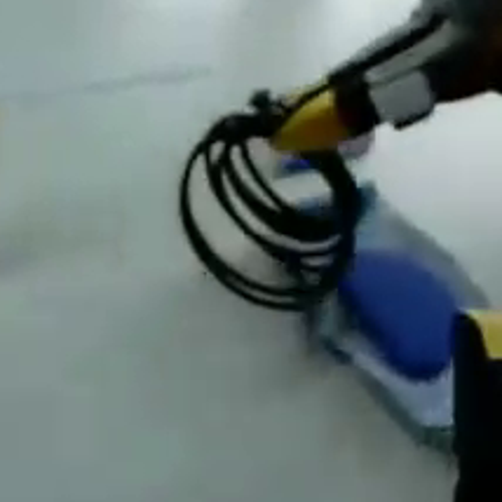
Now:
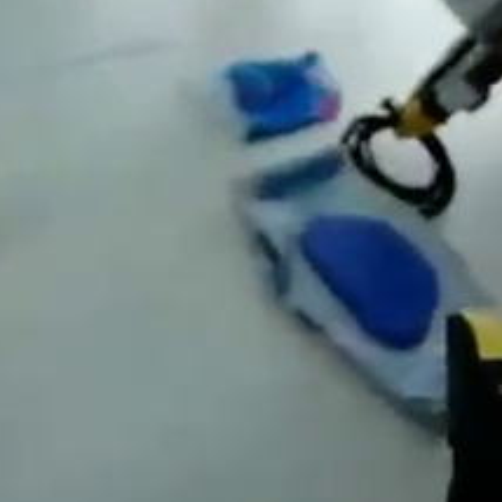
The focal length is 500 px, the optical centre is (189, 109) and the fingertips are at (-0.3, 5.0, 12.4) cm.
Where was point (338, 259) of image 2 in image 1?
[363, 290]
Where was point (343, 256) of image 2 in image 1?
[368, 288]
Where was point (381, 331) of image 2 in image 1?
[402, 362]
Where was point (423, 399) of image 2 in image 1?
[442, 428]
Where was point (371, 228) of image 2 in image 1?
[395, 261]
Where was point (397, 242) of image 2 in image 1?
[419, 275]
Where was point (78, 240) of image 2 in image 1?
[112, 260]
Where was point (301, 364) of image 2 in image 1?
[320, 390]
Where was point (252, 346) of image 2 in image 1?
[271, 370]
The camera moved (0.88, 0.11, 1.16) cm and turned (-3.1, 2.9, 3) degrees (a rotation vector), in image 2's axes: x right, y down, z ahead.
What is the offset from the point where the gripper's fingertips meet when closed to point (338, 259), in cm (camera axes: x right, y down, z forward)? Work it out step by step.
Match in image 1: (363, 290)
Lens distortion: too large to triangulate
Depth by eye ≈ 29.1 cm
Right of the camera ≈ 9.3 cm
Down from the camera ≈ 9.3 cm
From the fingertips = (right, down, depth) − fingertips = (9.3, 9.3, 29.1) − (-0.3, 5.0, 12.4) = (9.6, 4.3, 16.7) cm
Would the fingertips close on that exact spot? no
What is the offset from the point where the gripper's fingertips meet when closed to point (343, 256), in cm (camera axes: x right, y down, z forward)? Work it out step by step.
Match in image 1: (368, 288)
Lens distortion: too large to triangulate
Depth by eye ≈ 29.3 cm
Right of the camera ≈ 9.6 cm
Down from the camera ≈ 9.2 cm
From the fingertips = (right, down, depth) − fingertips = (9.6, 9.2, 29.3) − (-0.3, 5.0, 12.4) = (9.9, 4.2, 16.9) cm
Would the fingertips close on that exact spot? no
